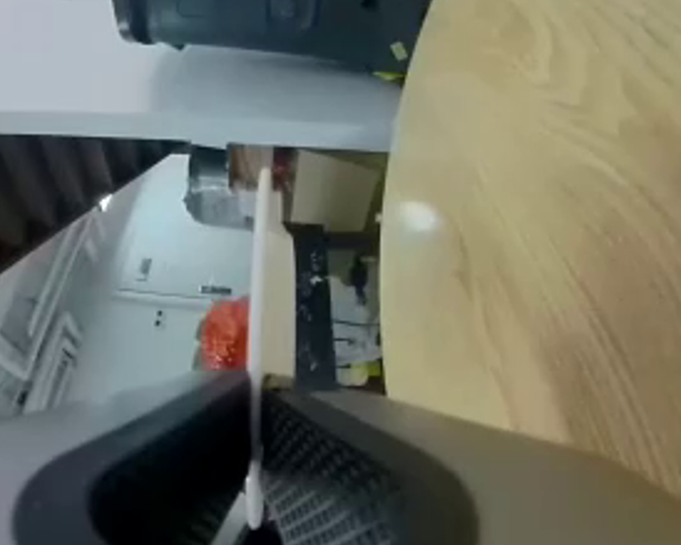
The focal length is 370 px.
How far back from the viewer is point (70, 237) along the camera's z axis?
2630mm

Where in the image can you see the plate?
(259, 277)

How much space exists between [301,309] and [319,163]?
443 mm

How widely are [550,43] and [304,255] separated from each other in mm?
793

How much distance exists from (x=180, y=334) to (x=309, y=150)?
2.617 m

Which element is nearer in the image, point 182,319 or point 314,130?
point 314,130

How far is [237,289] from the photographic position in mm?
3470

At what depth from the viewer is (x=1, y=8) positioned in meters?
1.164

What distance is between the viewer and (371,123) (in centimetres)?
100.8

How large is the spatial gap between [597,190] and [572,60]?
0.077m

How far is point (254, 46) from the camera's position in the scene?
0.875m

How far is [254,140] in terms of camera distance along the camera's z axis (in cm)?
97.9

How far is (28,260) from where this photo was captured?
2.122m

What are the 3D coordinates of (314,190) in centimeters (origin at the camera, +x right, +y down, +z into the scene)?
(-7.4, -24.2, 110.6)

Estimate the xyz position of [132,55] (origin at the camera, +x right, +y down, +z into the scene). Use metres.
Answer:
(-0.701, -0.732, 1.014)

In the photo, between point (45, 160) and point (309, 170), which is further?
point (45, 160)

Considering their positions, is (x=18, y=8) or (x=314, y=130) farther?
(x=18, y=8)

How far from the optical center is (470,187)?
0.310 m
